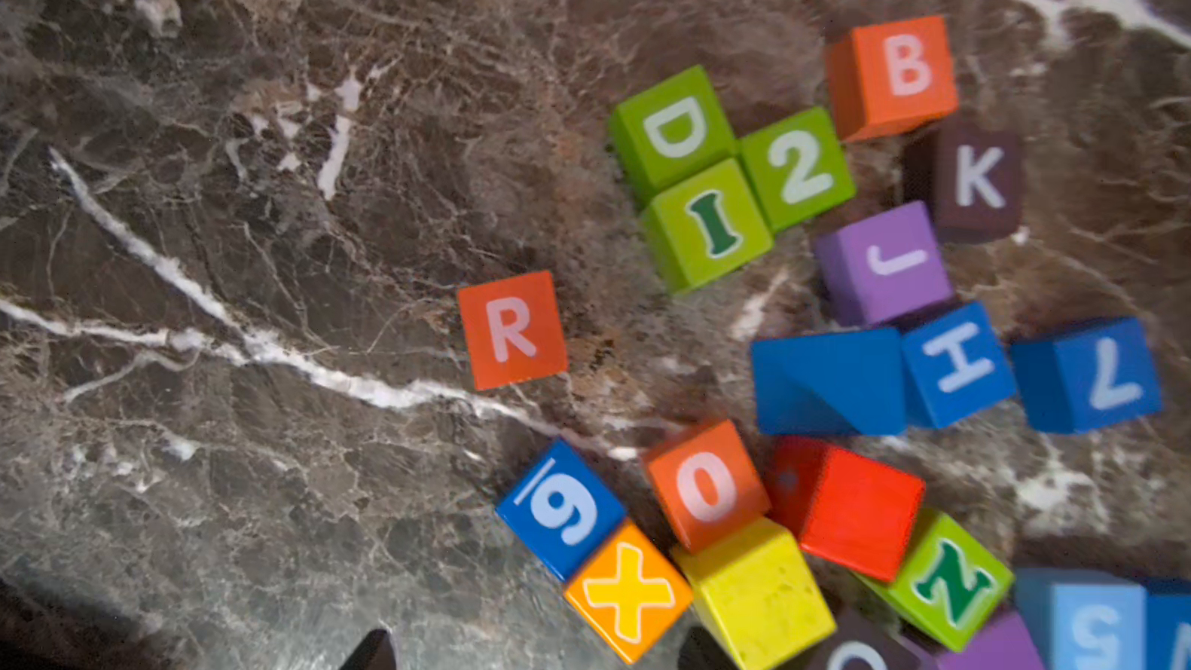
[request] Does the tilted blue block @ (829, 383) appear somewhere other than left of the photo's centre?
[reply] Yes
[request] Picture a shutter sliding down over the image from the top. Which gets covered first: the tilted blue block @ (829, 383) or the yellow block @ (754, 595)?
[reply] The tilted blue block
